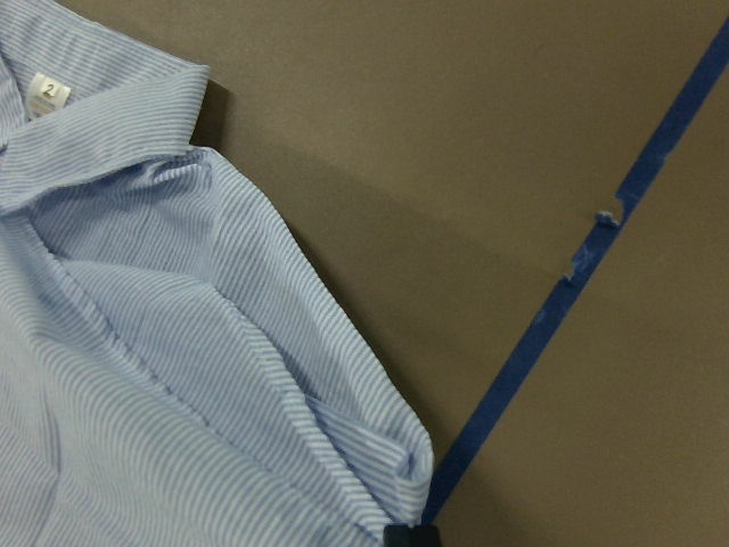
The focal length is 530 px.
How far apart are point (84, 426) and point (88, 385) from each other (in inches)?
0.60

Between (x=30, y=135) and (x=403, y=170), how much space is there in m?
0.180

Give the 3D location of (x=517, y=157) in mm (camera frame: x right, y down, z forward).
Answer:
(66, -50, 230)

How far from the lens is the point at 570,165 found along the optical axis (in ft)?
0.741

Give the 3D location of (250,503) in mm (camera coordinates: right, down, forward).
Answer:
(-37, 74, 170)

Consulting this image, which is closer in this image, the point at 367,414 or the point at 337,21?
the point at 367,414

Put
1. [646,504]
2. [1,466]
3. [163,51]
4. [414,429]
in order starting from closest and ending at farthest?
[414,429]
[646,504]
[1,466]
[163,51]

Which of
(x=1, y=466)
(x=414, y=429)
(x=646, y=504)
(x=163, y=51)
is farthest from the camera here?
(x=163, y=51)

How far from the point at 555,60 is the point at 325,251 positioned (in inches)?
5.22

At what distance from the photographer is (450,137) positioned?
237 mm

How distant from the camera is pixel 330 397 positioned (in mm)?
200

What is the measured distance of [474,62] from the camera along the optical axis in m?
0.239

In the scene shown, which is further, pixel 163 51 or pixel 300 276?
pixel 163 51

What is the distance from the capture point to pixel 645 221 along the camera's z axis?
0.713 feet

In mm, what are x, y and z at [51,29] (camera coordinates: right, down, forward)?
(-159, -123, 265)

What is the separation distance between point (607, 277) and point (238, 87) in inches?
7.57

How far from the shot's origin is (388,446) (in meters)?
0.175

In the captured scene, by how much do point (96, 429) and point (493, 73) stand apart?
8.68 inches

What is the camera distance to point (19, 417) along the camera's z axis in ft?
0.749

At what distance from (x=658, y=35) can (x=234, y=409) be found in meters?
0.235

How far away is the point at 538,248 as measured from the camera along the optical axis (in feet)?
0.735

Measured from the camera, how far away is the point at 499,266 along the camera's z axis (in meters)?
0.226

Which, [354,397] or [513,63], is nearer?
[354,397]
